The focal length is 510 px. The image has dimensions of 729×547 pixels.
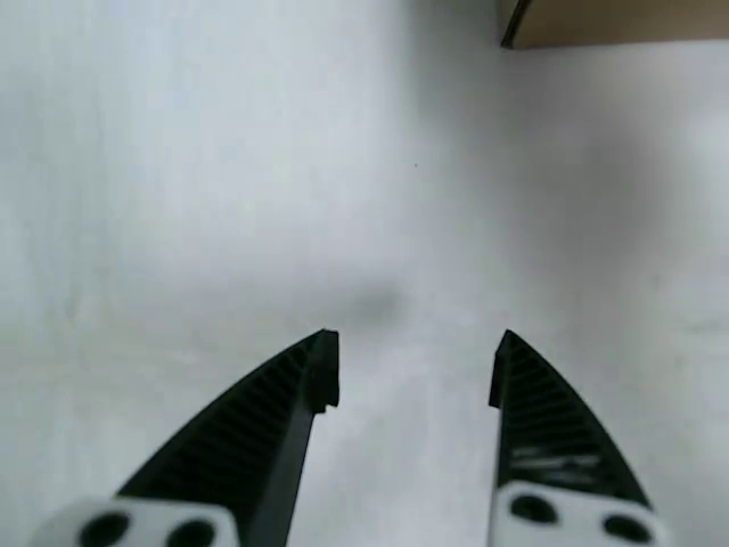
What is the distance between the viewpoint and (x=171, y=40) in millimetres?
169

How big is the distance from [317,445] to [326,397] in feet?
0.13

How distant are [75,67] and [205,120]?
4.8 cm

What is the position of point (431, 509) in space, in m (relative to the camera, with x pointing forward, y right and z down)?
(0.154, 0.020, 0.071)

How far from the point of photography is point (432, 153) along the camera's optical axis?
16.2cm

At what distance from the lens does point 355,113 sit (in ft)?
0.54

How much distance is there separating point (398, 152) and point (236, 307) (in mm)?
70

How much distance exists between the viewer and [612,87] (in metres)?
0.16

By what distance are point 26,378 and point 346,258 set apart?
0.354ft

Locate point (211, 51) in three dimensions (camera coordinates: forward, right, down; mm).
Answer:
(168, -50, -72)

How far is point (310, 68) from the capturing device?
166mm

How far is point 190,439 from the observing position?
9.2 cm

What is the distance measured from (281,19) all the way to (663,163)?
0.421 feet

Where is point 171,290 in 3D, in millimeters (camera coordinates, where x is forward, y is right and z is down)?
(162, -61, 5)

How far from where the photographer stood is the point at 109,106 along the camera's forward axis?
168mm

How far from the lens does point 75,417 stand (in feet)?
0.53

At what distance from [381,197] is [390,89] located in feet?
0.12

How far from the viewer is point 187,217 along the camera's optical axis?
16.4cm
